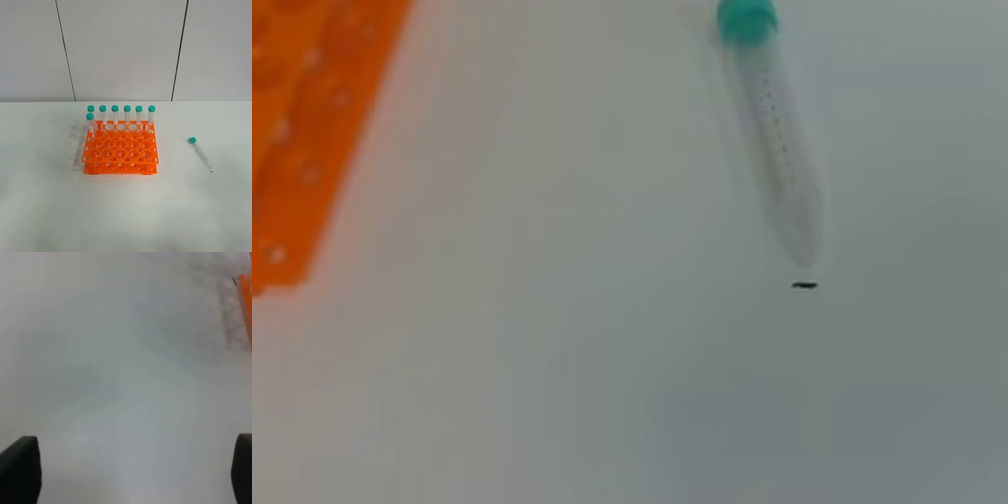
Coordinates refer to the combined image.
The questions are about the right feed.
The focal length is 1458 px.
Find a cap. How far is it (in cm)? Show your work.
Position in the image: (745, 15)
Opposite edges: (716, 17), (776, 17)
Apparent size = 776 - 716 = 60 px
Physical size ≈ 2.2 cm
Depth = focal length × physical size / apparent size = 1458 × 2.2 / 60 = 53.5 cm
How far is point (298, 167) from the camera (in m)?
0.48
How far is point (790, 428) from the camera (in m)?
0.42
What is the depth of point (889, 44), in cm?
52.7
